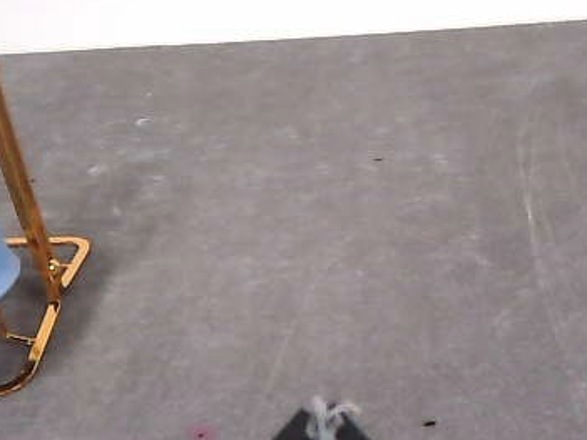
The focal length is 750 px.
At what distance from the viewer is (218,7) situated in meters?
0.726

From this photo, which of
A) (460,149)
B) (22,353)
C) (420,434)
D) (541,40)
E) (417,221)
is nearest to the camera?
(420,434)

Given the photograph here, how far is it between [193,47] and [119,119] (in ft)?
0.575

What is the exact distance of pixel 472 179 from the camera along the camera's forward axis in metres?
0.460

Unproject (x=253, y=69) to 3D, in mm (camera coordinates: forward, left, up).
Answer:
(667, 34, 130)

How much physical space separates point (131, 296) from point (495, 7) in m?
0.500

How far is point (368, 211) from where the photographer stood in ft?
1.425

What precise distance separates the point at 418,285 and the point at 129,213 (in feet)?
0.599

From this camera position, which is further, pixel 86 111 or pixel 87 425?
pixel 86 111

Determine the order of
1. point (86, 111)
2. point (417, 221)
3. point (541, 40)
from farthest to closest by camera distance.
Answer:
point (541, 40) > point (86, 111) > point (417, 221)

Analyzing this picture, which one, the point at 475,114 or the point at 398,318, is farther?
the point at 475,114

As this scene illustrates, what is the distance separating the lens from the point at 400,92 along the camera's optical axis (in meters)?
0.598

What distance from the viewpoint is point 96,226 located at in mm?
439

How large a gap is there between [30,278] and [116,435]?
131mm

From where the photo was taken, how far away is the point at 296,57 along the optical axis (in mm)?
688

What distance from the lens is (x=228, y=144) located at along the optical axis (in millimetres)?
529

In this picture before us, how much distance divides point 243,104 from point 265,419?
34.6 cm

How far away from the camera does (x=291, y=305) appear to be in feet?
1.180

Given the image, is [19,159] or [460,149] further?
[460,149]

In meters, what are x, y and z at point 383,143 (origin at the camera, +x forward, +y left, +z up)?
(0.516, -0.062, 0.052)

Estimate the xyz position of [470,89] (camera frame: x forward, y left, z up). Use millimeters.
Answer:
(592, -138, 101)

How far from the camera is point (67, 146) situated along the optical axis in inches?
21.34
